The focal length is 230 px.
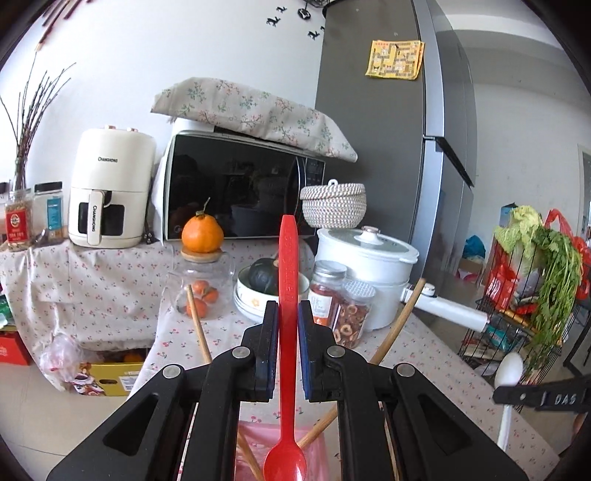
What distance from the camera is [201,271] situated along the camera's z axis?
0.401 metres

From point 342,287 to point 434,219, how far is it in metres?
0.423

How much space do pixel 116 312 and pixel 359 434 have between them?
1.972 ft

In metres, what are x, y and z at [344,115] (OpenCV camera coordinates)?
(0.229, -0.549, 0.791)

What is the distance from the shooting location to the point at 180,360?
0.942ft

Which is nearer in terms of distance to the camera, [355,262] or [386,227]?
[355,262]

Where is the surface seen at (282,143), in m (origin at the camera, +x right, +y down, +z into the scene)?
(-0.016, -0.282, 0.555)

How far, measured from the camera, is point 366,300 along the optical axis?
0.354 m

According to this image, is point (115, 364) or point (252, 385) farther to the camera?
point (115, 364)

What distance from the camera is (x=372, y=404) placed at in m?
0.051

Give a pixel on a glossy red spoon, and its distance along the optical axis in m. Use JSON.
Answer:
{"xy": [287, 296], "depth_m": 0.113}

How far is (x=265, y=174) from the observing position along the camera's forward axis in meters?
0.568

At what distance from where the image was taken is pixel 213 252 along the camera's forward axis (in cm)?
41.6

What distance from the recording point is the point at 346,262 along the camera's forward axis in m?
0.409

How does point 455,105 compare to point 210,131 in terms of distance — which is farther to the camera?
point 455,105

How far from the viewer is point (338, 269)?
1.227ft

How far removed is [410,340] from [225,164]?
580 millimetres

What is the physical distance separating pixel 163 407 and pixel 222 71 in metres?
0.985
